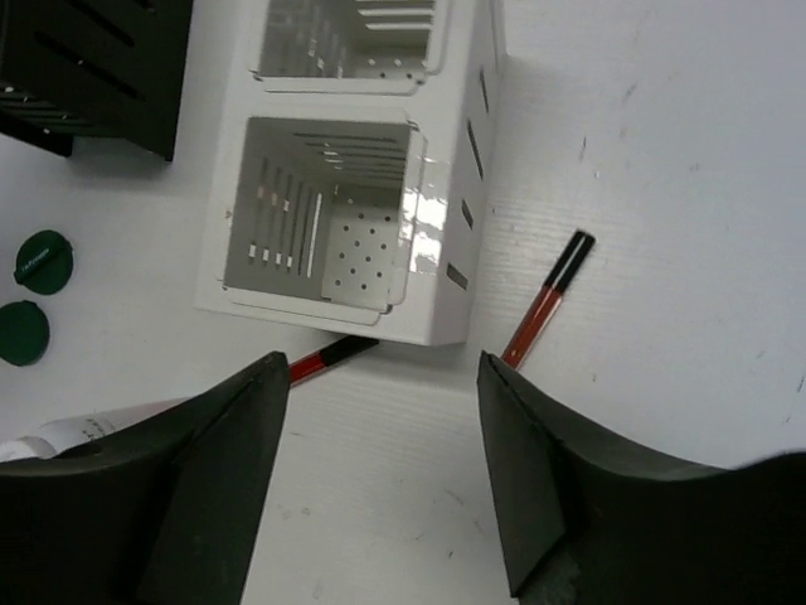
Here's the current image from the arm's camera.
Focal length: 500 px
What's the remaining forward stroke to the white bottle at (54, 437)? Round it.
Approximately 2 centimeters.
How far away along the pointing direction is the red pencil-like tube at (538, 315) from the gripper fingertips? Round it.
Approximately 10 centimeters.
How much lateral travel brings the tool tip in line with the white bottle at (54, 437)? Round it.
16 centimeters to the left.
